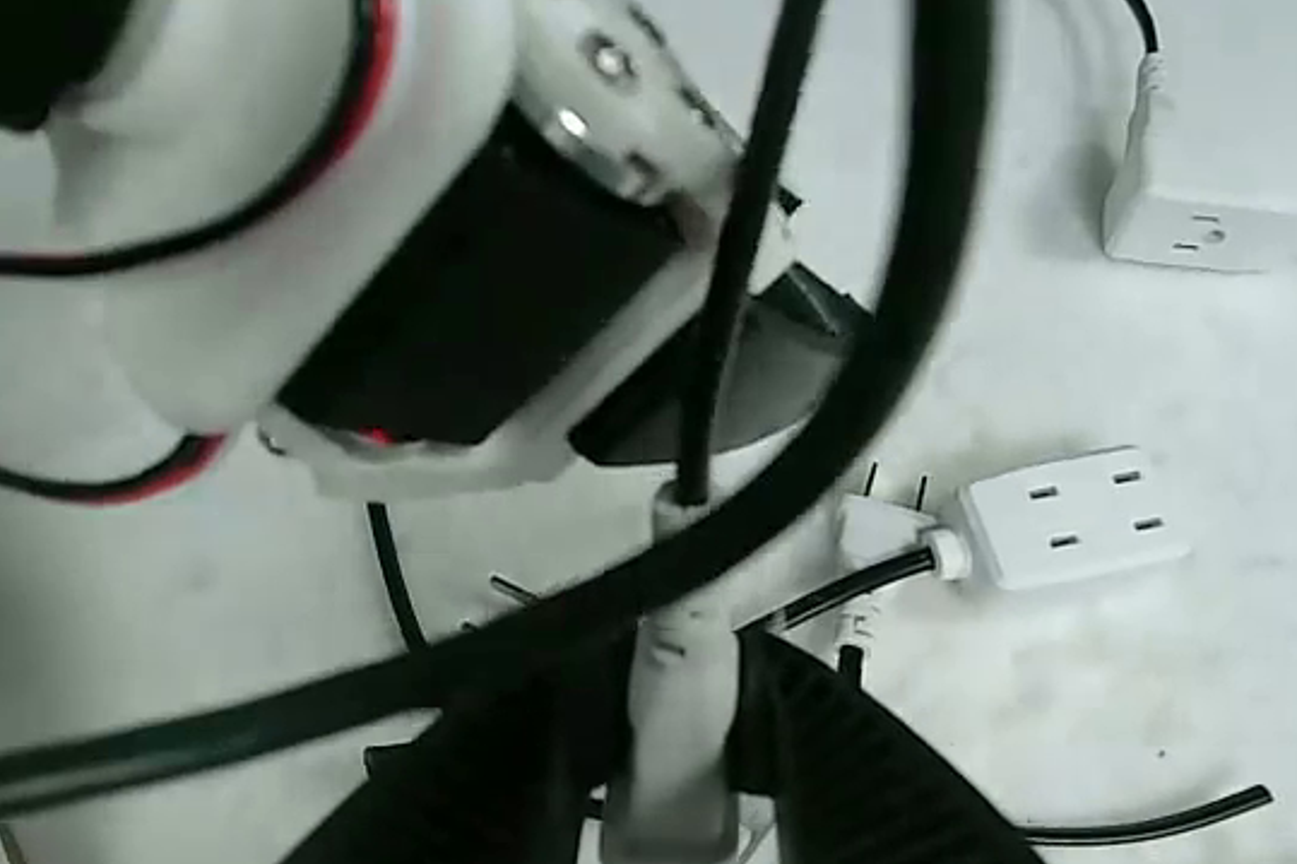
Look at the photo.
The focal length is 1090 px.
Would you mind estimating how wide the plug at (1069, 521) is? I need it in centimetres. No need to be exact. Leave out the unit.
3
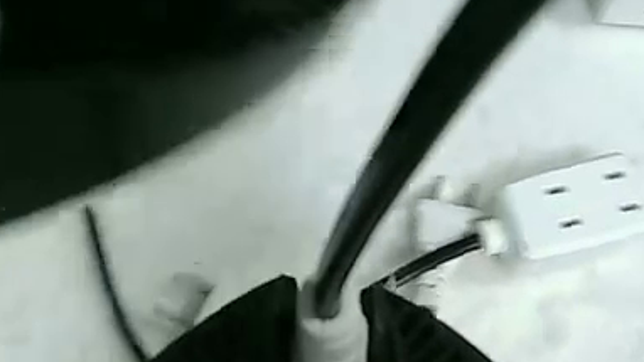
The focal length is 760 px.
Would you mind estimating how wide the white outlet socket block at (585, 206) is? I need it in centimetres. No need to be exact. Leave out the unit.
3
